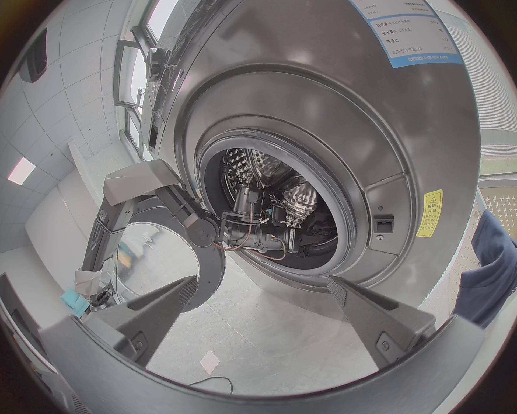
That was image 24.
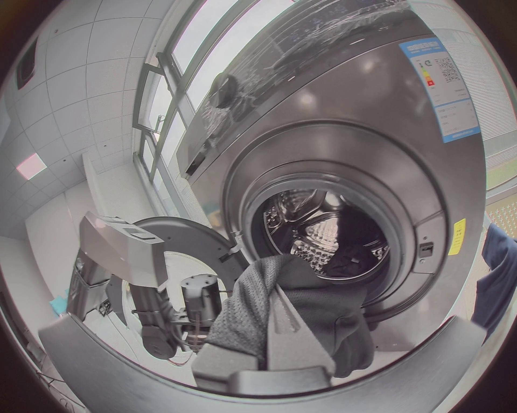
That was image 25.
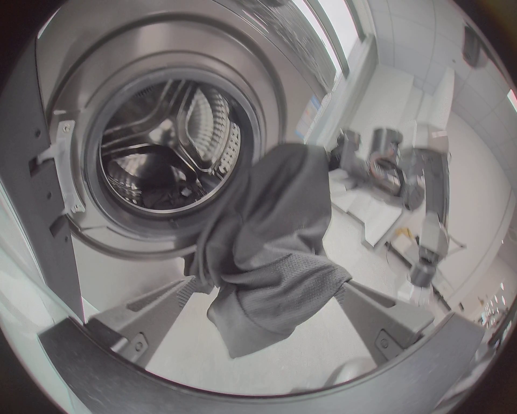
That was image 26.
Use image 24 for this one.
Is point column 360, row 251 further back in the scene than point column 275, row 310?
no

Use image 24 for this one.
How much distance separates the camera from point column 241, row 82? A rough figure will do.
11 centimetres

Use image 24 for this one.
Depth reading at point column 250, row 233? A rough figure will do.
25 centimetres

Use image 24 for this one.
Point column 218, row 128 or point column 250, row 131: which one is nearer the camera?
point column 250, row 131

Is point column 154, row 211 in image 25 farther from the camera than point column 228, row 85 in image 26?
yes

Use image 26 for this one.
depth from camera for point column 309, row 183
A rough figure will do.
17 centimetres

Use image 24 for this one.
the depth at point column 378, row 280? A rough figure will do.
16 centimetres

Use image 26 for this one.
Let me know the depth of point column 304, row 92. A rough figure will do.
24 centimetres

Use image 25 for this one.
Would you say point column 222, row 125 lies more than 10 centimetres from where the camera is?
yes

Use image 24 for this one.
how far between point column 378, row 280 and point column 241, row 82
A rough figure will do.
31 centimetres

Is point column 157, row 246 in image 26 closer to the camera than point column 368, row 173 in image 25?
no

